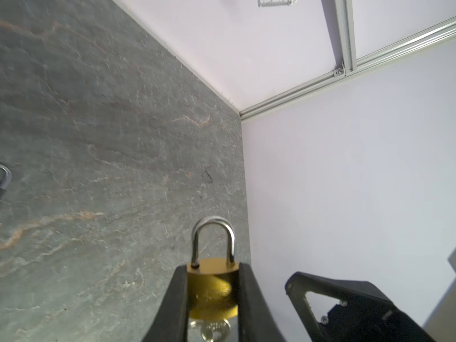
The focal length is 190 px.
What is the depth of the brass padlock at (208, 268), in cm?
8.6
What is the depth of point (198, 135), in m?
0.548
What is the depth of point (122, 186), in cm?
34.0
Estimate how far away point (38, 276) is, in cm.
23.4
